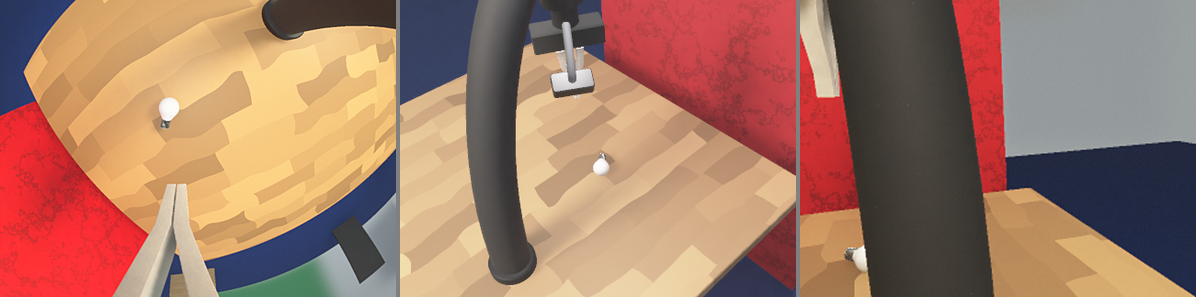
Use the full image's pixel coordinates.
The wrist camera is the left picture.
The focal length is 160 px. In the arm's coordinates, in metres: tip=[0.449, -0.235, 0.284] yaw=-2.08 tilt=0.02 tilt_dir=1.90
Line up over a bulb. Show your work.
Bulb: pixel (168, 111)
Where the gripper would land: (189, 108)
Error right in the image ~ -0.034 m
Error up in the image ~ 0.005 m
Image right, in the arm's axes = (cos(yaw), sin(yaw)) = (cos(-2.08), sin(-2.08)) = (-0.487, -0.873)
Image up, in the arm's axes = (-sin(yaw), cos(yaw)) = (0.873, -0.487)
Move = error right * image right + error up * image up = -0.034 * (-0.487, -0.873) + 0.005 * (0.873, -0.487) = (0.021, 0.027) m
New position = tip + move = (0.449, -0.235) + (0.021, 0.027) = (0.470, -0.208) m
Length of the move = sqrt(0.021**2 + 0.027**2) = 0.034 m
Already lined up (within 0.02 m)? 0.034 >= 0.02, so no
